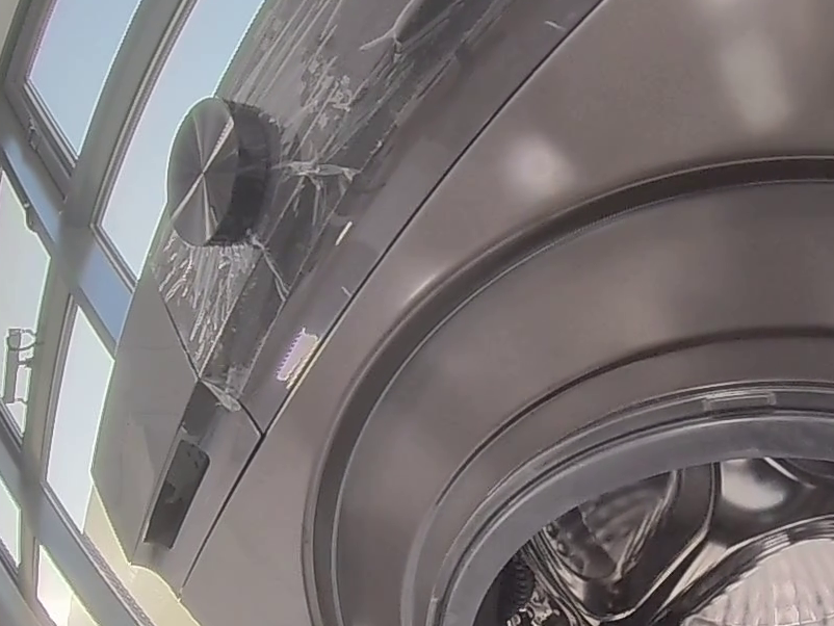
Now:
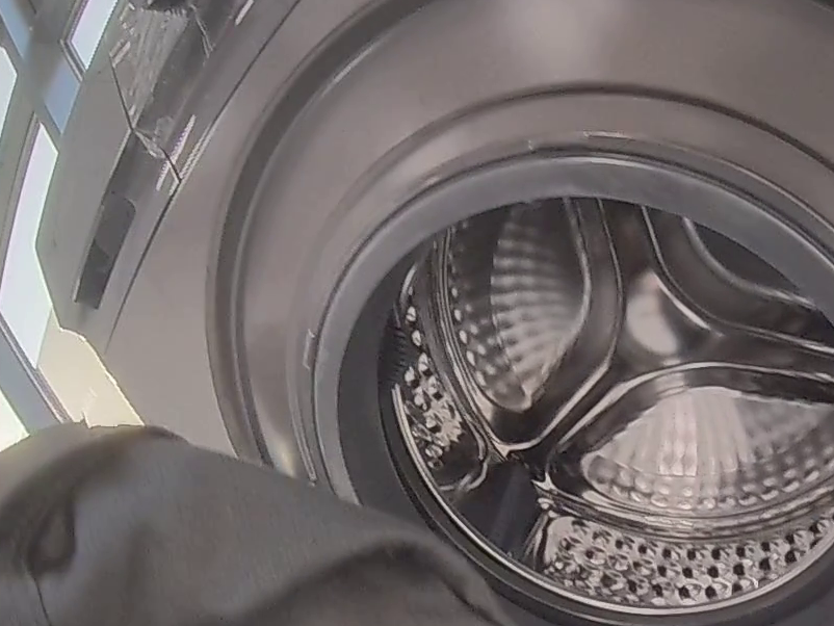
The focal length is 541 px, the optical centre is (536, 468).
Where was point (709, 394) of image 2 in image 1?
[816, 545]
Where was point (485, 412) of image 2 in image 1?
[574, 589]
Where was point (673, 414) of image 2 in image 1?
[779, 568]
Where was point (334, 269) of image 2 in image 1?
[458, 534]
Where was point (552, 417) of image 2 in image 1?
[648, 585]
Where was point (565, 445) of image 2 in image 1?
[664, 612]
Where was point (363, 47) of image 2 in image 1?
[473, 294]
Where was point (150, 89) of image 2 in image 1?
[216, 336]
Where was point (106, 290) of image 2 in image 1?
[181, 531]
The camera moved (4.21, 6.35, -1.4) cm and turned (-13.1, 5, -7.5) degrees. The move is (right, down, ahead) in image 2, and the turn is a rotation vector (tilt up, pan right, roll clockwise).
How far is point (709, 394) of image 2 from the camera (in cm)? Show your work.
Match in image 1: (816, 545)
Lens distortion: too large to triangulate
Depth ≈ 51.3 cm
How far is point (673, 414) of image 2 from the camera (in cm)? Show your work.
Match in image 1: (779, 568)
Lens distortion: too large to triangulate
Depth ≈ 53.8 cm
